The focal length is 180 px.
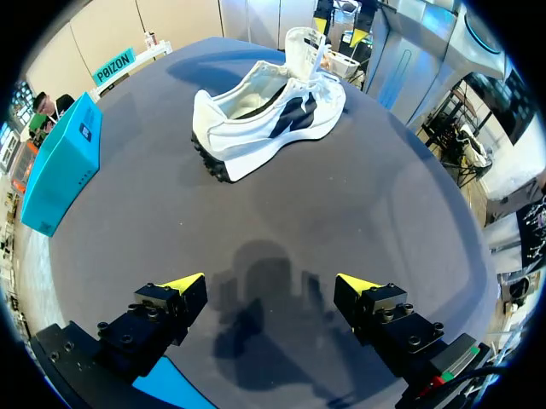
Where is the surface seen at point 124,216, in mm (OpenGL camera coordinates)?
(-246, -14, -227)

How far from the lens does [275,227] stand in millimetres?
225

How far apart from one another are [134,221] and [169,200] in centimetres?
7.4

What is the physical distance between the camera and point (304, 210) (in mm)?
233

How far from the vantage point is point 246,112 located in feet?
0.791

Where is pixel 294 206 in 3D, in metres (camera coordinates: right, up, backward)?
(0.031, 0.003, -0.235)

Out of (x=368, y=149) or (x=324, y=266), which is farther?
(x=368, y=149)

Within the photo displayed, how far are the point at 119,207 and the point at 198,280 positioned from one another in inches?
10.70

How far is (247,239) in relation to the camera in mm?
219

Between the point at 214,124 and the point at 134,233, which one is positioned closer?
the point at 214,124

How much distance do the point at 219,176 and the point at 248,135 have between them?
0.256 feet

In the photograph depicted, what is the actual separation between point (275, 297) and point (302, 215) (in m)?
0.109

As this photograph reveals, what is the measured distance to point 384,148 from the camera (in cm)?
27.8

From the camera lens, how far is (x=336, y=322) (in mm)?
179

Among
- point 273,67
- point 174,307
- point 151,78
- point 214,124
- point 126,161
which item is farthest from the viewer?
point 151,78

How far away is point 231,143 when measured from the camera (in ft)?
0.636

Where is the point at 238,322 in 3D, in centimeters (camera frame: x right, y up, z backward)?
(-3.9, -13.5, -18.1)

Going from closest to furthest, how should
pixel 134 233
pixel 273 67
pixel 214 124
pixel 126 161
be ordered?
1. pixel 214 124
2. pixel 273 67
3. pixel 134 233
4. pixel 126 161

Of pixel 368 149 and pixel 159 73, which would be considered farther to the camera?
pixel 159 73

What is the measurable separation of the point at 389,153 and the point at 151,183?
42.5 cm

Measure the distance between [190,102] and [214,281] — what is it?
0.372 m

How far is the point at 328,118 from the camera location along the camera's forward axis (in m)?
0.251

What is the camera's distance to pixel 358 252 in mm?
212
